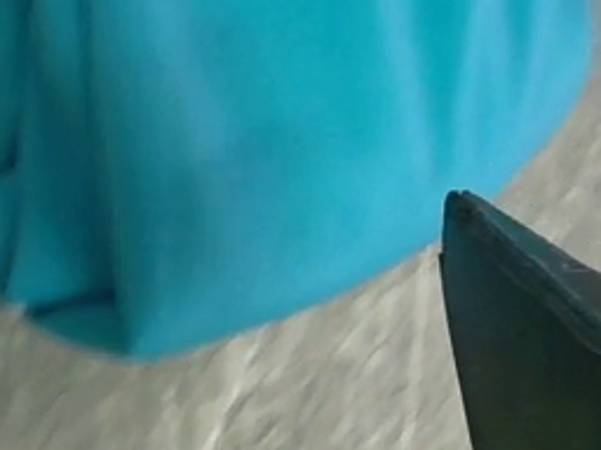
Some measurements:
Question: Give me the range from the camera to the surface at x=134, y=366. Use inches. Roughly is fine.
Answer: 10 in

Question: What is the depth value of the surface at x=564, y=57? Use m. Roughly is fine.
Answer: 0.31 m

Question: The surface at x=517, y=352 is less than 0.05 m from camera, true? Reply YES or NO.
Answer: NO

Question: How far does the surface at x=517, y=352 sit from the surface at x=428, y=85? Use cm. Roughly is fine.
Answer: 14 cm

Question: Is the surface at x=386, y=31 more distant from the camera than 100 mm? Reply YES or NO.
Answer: YES

